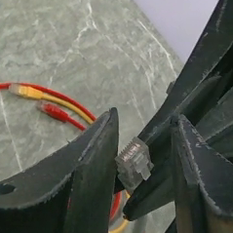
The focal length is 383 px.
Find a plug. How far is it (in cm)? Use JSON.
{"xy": [133, 162], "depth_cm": 15.0}
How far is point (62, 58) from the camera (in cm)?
57.6
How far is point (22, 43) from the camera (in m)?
0.537
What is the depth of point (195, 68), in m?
0.176
